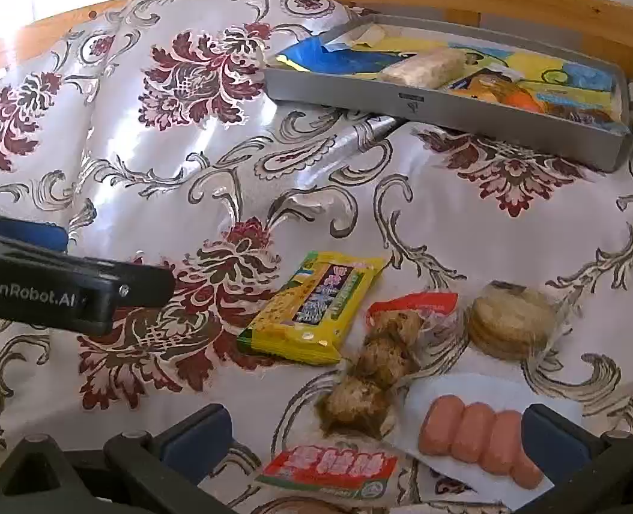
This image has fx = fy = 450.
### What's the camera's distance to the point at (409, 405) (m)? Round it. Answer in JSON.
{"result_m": 0.21}

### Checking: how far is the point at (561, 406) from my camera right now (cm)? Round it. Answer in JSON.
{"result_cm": 19}

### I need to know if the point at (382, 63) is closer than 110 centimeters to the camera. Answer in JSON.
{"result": true}

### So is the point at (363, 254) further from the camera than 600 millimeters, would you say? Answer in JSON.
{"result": false}

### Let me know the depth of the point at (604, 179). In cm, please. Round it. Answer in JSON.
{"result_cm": 29}

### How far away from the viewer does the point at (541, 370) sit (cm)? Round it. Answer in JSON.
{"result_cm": 21}

